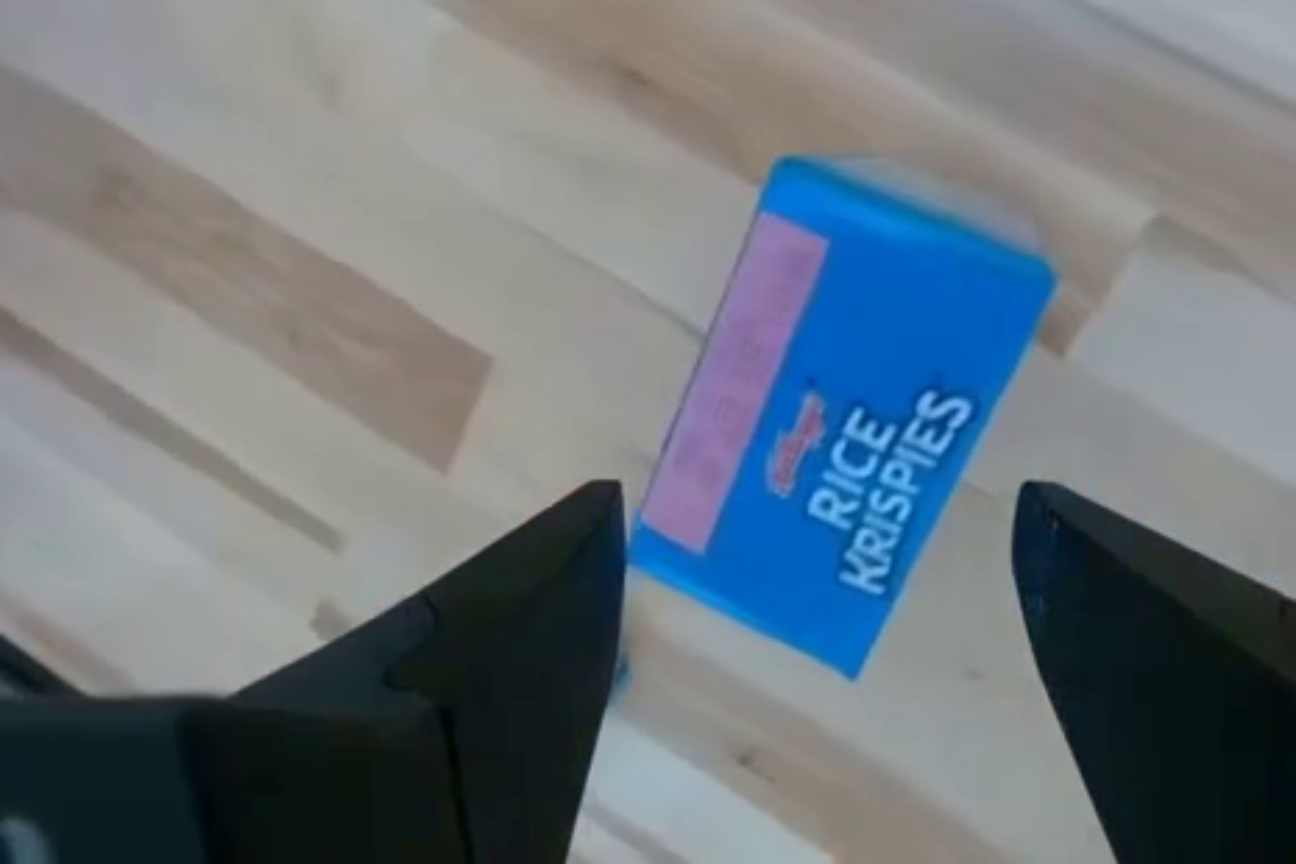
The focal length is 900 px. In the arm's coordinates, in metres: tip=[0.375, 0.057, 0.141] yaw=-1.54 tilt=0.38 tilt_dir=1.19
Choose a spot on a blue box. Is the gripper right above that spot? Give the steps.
Blue box: pixel (882, 307)
Where the gripper would land: (864, 466)
Error right in the image ≈ 0.002 m
Error up in the image ≈ 0.023 m
Image right, in the arm's axes = (cos(yaw), sin(yaw)) = (cos(-1.54), sin(-1.54)) = (0.031, -1.000)
Image up, in the arm's axes = (-sin(yaw), cos(yaw)) = (1.000, 0.031)
Move = error right × image right + error up × image up = 0.002 × (0.031, -1.000) + 0.023 × (1.000, 0.031) = (0.023, -0.001) m
Target = tip + move = (0.375, 0.057) + (0.023, -0.001) = (0.398, 0.056) m
Length of the move = √(0.023² + (-0.001)²) = 0.023 m
Lined up (within 0.02 m)? 0.023 ≥ 0.02, so no
